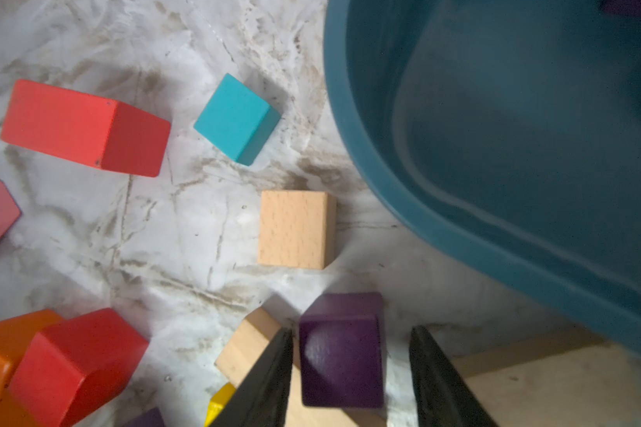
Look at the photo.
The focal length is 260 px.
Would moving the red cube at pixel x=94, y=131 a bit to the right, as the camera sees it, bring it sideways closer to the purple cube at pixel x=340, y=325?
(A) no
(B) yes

B

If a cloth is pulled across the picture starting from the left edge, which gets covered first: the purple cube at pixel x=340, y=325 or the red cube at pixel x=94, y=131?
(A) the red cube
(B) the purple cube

A

